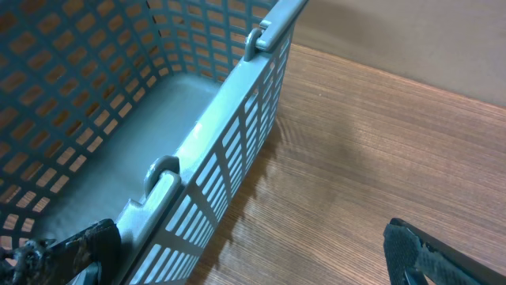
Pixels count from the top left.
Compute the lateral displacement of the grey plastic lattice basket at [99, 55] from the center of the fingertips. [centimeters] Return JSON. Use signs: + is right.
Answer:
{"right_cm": -21.3}
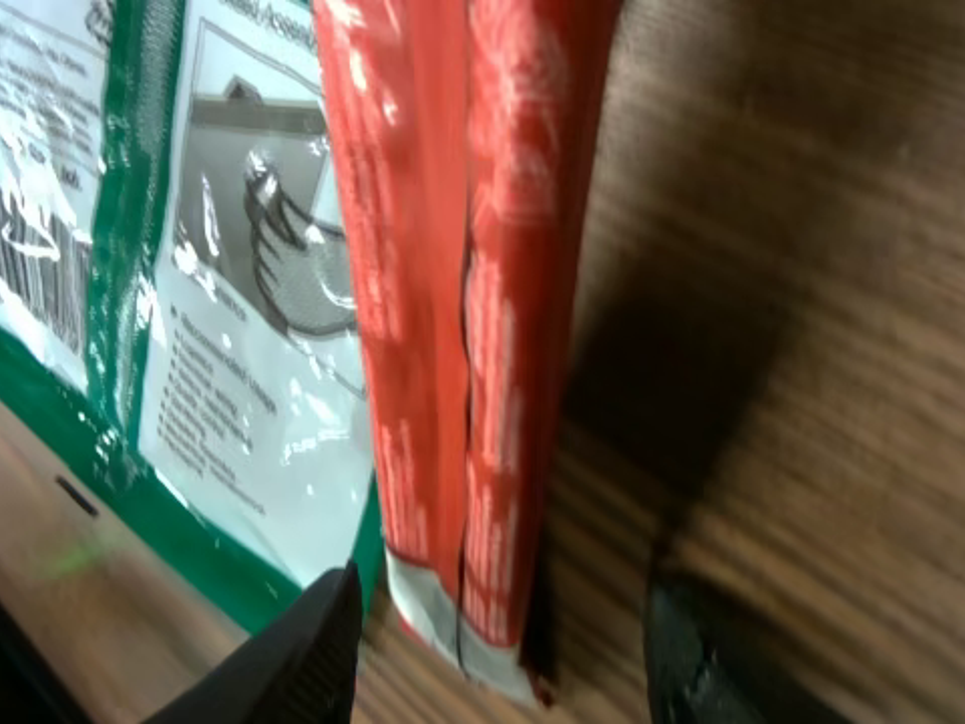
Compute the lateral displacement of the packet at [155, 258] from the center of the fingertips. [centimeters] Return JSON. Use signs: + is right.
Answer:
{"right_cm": -6.6}
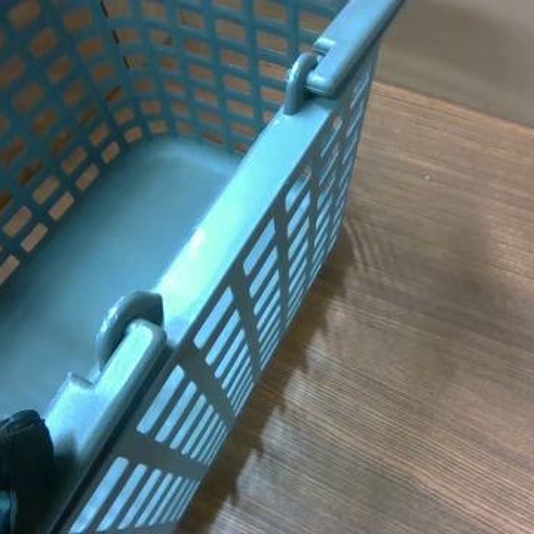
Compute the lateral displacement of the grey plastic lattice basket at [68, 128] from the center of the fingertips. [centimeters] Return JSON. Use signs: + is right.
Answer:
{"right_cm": -20.0}
